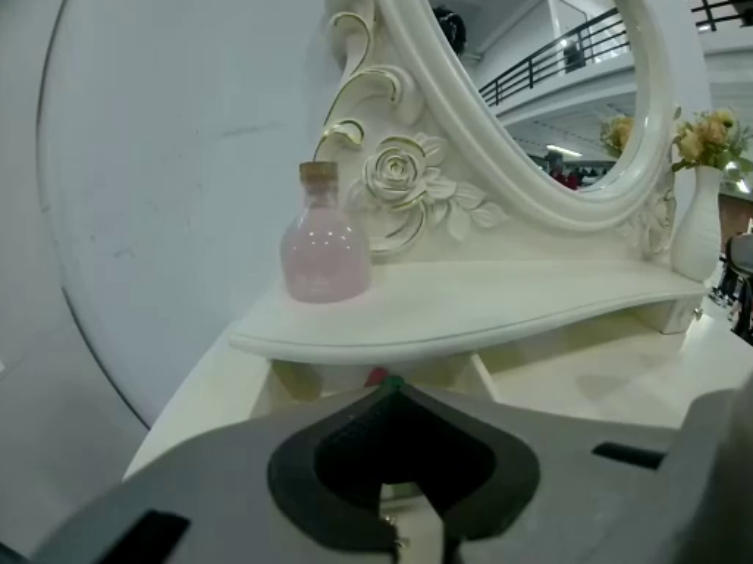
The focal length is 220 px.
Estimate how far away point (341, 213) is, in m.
0.167
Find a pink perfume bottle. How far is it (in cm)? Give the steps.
Location: (322, 257)
Edge pixels: (285, 232), (363, 232)
Span in pixels = 363 − 285 = 78 px
True span ≈ 6.1 cm
Distance = focal length × true span ÷ span in pixels = 220 × 6.1 ÷ 78 = 17.2 cm
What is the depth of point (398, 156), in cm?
18.8
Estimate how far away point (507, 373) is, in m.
0.207
